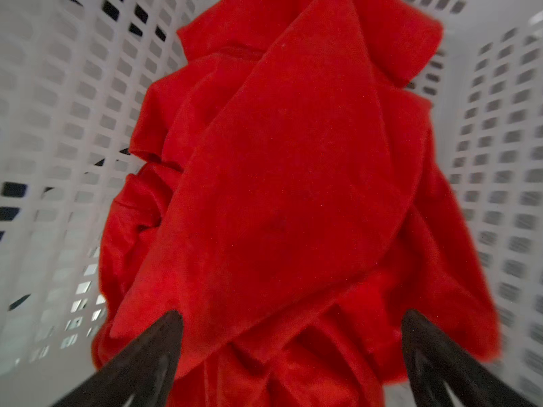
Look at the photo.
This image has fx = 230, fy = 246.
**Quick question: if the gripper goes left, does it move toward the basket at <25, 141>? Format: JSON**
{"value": true}

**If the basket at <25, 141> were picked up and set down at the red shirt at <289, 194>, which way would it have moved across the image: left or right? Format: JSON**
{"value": "right"}

